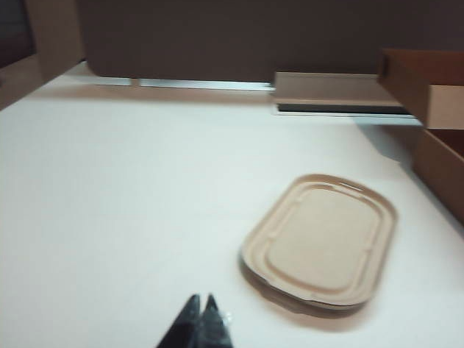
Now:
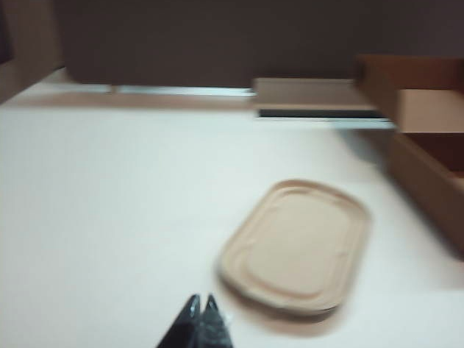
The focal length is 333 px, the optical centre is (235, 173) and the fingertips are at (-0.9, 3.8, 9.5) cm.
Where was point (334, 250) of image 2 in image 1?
[361, 246]
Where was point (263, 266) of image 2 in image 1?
[286, 260]
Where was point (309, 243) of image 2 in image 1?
[334, 238]
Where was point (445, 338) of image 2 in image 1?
out of view
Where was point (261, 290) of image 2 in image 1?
[284, 284]
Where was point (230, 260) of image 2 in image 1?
[252, 254]
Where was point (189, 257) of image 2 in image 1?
[210, 249]
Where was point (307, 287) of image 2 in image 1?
[332, 281]
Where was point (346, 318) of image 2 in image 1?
[375, 314]
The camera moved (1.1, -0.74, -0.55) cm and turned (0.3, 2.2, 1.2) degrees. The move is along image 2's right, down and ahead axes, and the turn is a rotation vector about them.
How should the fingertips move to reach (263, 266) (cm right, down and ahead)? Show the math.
Same point in image 1: (286, 260)
Lens distortion: small
Corrected for the turn = (286, 260) rotated by (-0.3, -2.2, -1.2) degrees = (275, 260)
Shift in x = 275 - 263 = 12 px
Pixels from centre = 275 - 235 = 40 px
Depth = (focal length * move right - pixels from centre * move ahead) / shift = (333 * 1.1 - 40 * (-0.55)) / 12 = (366.3 - (-22)) / 12 = 388.3 / 12 = 32.4 cm
Right of the camera = (x - centre x) * depth / focal length = (263 - 235) * 32.4 / 333 = 2.7 cm
Down from the camera = (y - centre y) * depth / focal length = (266 - 173) * 32.4 / 333 = 9.0 cm
From the fingertips = (right, down, depth) - fingertips = (2.7, 9.0, 32.4) - (-0.9, 3.8, 9.5) = (3.6, 5.2, 22.9) cm
Between the fingers? no
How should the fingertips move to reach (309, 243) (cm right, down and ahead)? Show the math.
Same point in image 1: (334, 238)
Lens distortion: small, but there's too little parallax to triangulate reliably
Depth: about 34.7 cm
Right of the camera = (x - centre x) * depth / focal length = (309 - 235) * 34.7 / 333 = 7.7 cm
Down from the camera = (y - centre y) * depth / focal length = (243 - 173) * 34.7 / 333 = 7.3 cm
From the fingertips = (right, down, depth) - fingertips = (7.7, 7.3, 34.7) - (-0.9, 3.8, 9.5) = (8.6, 3.5, 25.2) cm
Between the fingers? no
